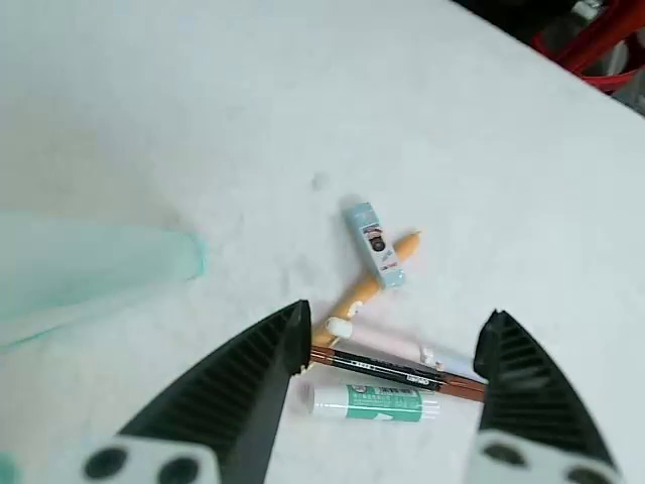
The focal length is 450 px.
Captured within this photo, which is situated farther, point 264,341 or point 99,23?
point 99,23

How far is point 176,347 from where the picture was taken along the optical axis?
272 mm

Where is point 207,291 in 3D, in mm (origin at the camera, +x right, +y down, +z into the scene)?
(-78, 31, 281)

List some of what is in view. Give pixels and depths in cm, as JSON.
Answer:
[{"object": "green-white glue stick", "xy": [378, 401], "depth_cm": 27.4}, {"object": "light blue eraser", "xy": [373, 242], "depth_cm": 28.9}, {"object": "orange pen", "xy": [368, 284], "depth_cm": 29.7}]

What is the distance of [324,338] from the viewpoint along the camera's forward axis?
11.09 inches

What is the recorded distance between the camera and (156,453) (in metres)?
0.071

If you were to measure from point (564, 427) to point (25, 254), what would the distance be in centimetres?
28.5

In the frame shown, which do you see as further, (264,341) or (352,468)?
(352,468)

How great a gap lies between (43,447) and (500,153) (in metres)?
0.353

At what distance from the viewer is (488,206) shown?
33.7 centimetres

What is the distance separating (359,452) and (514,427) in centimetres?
22.1

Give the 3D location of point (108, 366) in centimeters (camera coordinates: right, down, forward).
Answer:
(-12.9, 7.1, 26.2)

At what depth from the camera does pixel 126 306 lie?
10.63 inches

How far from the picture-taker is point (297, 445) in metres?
0.278

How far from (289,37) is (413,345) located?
233 mm

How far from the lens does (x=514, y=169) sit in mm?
348

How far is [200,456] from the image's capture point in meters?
0.072

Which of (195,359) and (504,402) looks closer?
(504,402)
